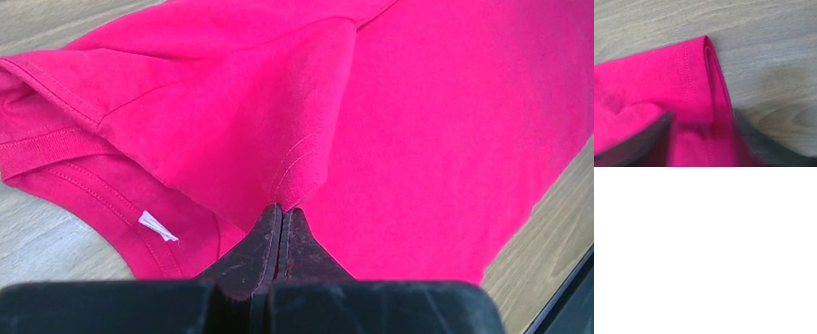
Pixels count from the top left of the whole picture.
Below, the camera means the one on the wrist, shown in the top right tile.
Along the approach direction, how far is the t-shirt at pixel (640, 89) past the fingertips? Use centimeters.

3.9 centimeters

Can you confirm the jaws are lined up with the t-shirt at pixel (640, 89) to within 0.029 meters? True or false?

False

